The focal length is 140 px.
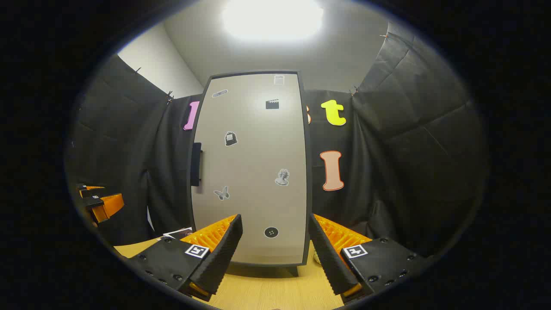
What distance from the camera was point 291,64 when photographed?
170.1cm

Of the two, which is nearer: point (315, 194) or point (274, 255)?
point (274, 255)

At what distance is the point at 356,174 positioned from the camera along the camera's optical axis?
826 millimetres

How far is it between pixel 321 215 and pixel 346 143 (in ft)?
2.131

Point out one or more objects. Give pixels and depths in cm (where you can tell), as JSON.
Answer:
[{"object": "tall pale cabinet", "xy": [252, 172], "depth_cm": 37.4}, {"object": "wooden bench", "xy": [267, 292]}]

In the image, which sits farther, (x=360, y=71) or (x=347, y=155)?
(x=360, y=71)

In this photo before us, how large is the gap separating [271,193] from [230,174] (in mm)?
133

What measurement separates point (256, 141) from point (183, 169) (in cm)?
79.8

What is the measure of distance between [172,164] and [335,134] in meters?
1.284

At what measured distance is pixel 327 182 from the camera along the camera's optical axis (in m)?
0.914

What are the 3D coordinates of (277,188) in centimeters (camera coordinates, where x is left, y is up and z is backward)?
(-0.3, -9.4, -36.3)

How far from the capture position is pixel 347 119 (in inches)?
36.99

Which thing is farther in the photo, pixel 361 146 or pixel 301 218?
pixel 361 146

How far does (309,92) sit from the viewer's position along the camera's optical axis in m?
1.110

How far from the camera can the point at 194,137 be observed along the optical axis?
397 mm

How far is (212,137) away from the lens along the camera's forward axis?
1.303ft

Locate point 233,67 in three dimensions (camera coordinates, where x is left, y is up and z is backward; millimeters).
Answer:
(717, 1723, -1753)

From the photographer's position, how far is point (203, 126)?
0.406m
